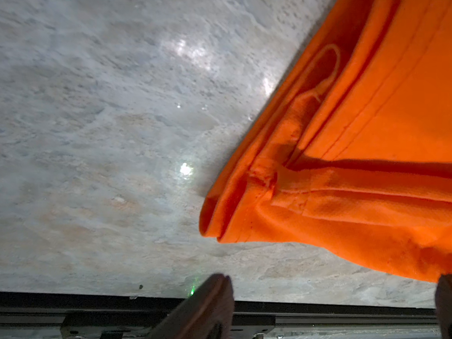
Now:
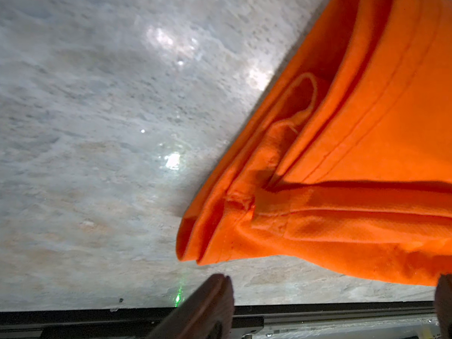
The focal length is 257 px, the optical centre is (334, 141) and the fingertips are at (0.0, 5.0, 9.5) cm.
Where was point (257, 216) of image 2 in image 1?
[279, 192]
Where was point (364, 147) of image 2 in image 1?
[383, 118]
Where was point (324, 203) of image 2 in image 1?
[342, 184]
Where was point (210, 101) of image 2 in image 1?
[240, 75]
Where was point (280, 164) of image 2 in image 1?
[302, 138]
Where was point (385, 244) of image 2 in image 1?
[400, 232]
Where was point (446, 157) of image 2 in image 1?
out of view
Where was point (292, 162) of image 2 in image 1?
[314, 134]
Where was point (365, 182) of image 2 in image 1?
[382, 162]
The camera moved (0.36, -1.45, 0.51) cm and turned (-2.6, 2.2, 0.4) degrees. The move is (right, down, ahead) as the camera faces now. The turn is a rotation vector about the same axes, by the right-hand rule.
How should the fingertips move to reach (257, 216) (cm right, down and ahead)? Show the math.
Same point in image 1: (279, 192)
Lens distortion: small
With the camera's turn undone = (279, 192) rotated by (2.6, -2.2, -0.4) degrees = (269, 181)
Parallax in y = 181 - 216 = -35 px
Pixels from centre = 181 - 141 = 40 px
Depth = (focal length × move down - pixels from centre × move ahead) / parallax = (257 × (-1.45) - 40 × 0.51) / (-35) = (-372.65 - 20.4) / (-35) = -393.05 / (-35) = 11.2 cm
Right of the camera ≈ -3.3 cm
Down from the camera ≈ 3.0 cm
From the fingertips = (right, down, depth) - fingertips = (-3.3, 3.0, 11.2) - (0.0, 5.0, 9.5) = (-3.3, -2.0, 1.7) cm
Between the fingers? no
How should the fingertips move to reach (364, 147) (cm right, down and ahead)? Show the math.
Same point in image 1: (383, 118)
Lens distortion: small
With the camera's turn undone = (383, 118) rotated by (2.6, -2.2, -0.4) degrees = (373, 106)
Parallax in y = 106 - 147 = -41 px
Pixels from centre = 106 - 141 = -35 px
Depth = (focal length × move down - pixels from centre × move ahead) / parallax = (257 × (-1.45) - (-35) × 0.51) / (-41) = (-372.65 - (-17.85)) / (-41) = -354.8 / (-41) = 8.7 cm
Right of the camera = (x - centre x) × depth / focal length = (364 - 334) × 8.7 / 257 = 1.0 cm
Down from the camera = (y - centre y) × depth / focal length = (147 - 141) × 8.7 / 257 = 0.2 cm
From the fingertips = (right, down, depth) - fingertips = (1.0, 0.2, 8.7) - (0.0, 5.0, 9.5) = (1.0, -4.8, -0.8) cm
Between the fingers? no
